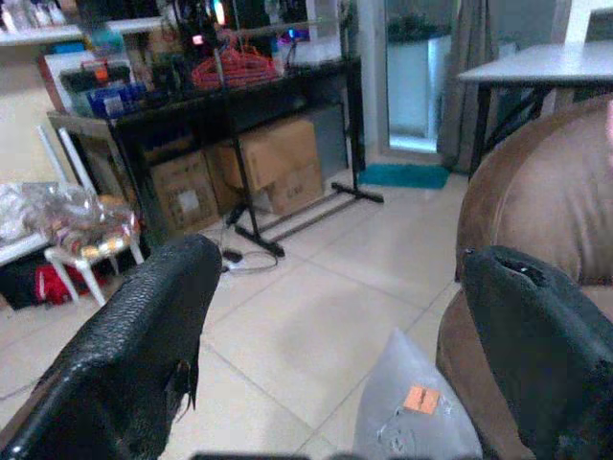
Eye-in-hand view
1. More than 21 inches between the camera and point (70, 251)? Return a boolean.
true
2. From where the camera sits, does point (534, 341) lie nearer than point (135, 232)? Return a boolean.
true
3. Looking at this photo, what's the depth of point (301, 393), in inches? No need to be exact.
Looks like 42 inches.
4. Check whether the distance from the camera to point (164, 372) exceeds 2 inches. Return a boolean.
true
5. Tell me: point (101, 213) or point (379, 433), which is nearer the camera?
Point (379, 433), by the look of it.
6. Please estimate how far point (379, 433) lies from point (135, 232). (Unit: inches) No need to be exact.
It comes to 46 inches.
